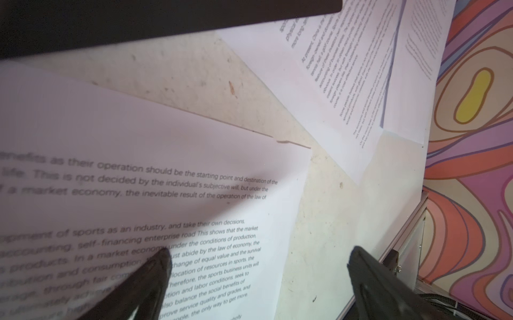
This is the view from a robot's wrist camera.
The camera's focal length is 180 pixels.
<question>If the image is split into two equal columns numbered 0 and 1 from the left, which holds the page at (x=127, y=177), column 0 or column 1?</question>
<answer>column 0</answer>
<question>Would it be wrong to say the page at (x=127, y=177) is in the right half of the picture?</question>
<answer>yes</answer>
